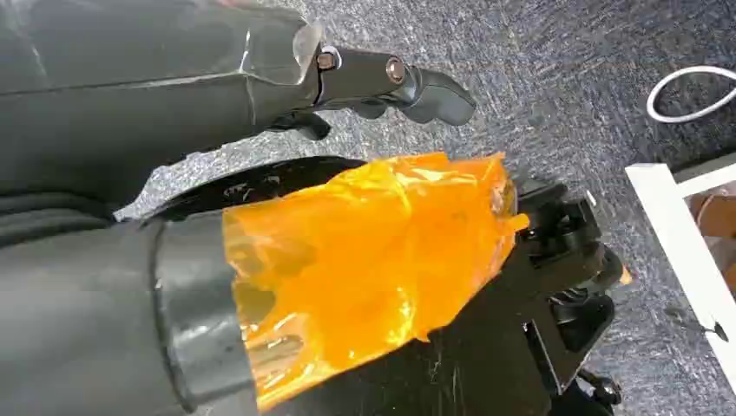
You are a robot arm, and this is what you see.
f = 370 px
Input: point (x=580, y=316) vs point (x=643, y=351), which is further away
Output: Point (x=643, y=351)
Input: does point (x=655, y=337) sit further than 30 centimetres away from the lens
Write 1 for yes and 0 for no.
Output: 1
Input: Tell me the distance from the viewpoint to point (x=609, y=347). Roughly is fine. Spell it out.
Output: Fifty-four centimetres
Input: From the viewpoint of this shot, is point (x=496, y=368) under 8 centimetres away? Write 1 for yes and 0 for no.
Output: 0
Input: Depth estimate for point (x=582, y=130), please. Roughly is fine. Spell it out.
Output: Fifty-two centimetres
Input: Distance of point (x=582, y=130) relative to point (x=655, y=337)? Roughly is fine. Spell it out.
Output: Thirty-one centimetres
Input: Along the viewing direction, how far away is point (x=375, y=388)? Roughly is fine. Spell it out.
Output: Twelve centimetres
